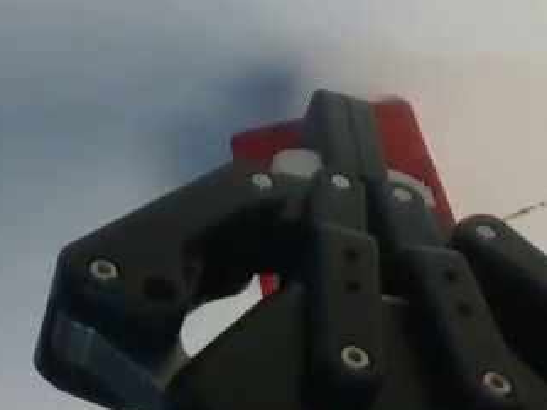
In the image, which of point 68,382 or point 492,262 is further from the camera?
point 492,262

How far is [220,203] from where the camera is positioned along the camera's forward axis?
0.178m

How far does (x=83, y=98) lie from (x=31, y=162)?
0.027 meters

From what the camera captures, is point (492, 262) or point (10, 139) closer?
point (492, 262)

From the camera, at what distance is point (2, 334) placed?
335 mm

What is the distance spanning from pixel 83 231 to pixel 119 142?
0.123 ft

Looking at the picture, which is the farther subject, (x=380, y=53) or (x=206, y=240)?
(x=380, y=53)

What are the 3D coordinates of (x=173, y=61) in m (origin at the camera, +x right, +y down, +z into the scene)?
(-0.026, -0.036, 0.263)

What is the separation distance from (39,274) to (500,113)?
0.145 m

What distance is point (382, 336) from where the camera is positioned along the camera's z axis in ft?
0.473

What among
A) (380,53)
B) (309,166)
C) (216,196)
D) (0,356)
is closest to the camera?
(216,196)

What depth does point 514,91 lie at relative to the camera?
0.289m

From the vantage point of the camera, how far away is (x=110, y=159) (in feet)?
0.933

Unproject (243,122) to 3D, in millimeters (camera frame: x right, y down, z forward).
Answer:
(-8, -22, 282)

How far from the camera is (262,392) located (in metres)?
0.134

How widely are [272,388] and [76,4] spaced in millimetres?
141

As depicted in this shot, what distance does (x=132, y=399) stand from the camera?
0.504 feet

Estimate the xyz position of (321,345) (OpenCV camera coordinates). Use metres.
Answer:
(0.007, 0.019, 0.139)

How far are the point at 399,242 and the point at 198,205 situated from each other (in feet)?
0.114

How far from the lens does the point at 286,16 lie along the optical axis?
25.9 cm

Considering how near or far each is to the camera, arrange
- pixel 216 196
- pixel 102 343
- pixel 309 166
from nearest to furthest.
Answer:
pixel 102 343 → pixel 216 196 → pixel 309 166

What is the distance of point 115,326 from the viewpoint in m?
0.150

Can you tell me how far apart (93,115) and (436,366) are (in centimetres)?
15.2
